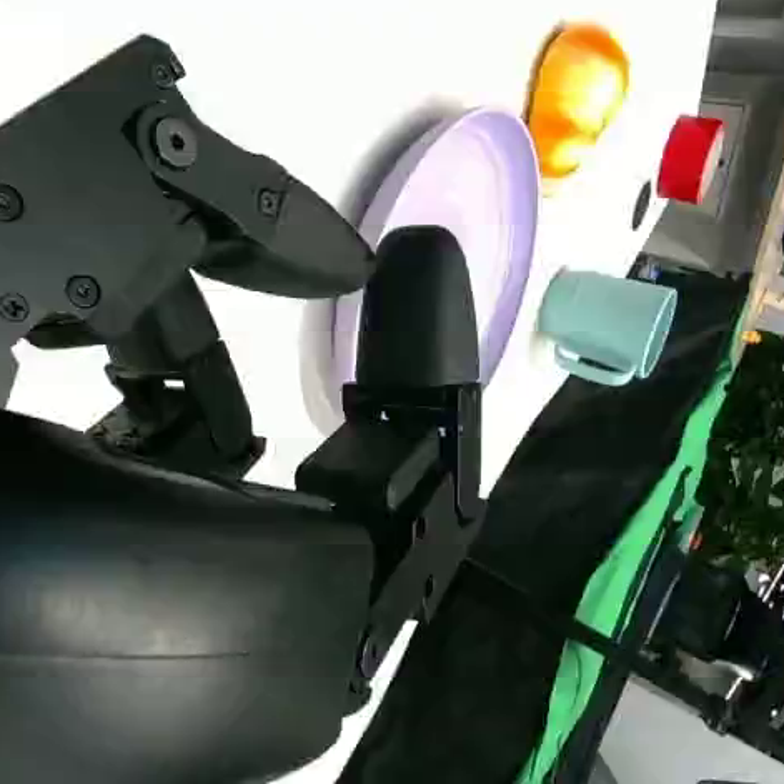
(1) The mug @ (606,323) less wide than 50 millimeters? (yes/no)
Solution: No
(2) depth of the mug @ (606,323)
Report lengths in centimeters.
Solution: 53.9
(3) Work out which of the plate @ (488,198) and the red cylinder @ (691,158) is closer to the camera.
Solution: plate
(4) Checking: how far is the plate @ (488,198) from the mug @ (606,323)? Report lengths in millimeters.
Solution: 198
